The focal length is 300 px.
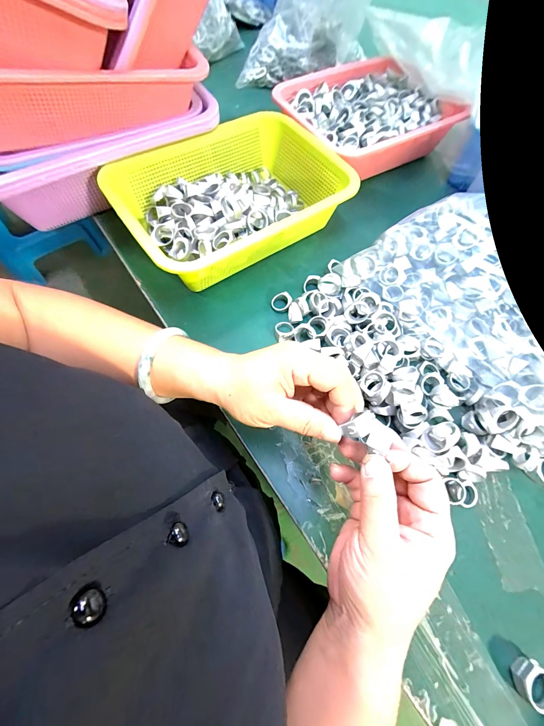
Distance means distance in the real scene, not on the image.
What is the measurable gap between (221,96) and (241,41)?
0.22m

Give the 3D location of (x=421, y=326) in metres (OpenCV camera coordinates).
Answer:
(0.170, -0.042, 0.339)

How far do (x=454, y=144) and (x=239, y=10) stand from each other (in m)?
0.63

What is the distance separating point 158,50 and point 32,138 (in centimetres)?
16.8

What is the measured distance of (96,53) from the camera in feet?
0.97

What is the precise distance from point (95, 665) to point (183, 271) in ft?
0.88

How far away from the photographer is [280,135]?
0.40 metres

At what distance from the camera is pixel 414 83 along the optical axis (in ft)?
1.57

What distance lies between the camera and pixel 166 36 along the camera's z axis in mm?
327

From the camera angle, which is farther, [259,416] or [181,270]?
[181,270]

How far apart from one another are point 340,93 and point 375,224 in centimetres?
21.8

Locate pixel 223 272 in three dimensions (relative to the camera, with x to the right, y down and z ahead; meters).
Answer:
(-0.057, -0.106, 0.348)

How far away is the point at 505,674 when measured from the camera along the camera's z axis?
23.0 cm

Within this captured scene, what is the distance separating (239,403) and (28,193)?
34.0cm

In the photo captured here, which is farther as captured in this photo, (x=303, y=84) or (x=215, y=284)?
(x=303, y=84)

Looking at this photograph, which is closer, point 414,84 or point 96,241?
point 414,84

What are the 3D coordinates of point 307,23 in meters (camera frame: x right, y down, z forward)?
(0.061, -0.596, 0.521)

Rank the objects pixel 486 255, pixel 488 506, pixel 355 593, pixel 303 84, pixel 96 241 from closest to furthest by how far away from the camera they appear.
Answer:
1. pixel 355 593
2. pixel 488 506
3. pixel 486 255
4. pixel 303 84
5. pixel 96 241

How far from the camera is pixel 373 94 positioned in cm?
45.3

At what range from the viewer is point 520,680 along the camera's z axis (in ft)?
0.74

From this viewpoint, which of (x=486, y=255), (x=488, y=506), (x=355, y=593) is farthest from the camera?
(x=486, y=255)

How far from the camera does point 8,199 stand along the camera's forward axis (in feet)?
1.05

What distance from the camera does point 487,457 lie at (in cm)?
27.7
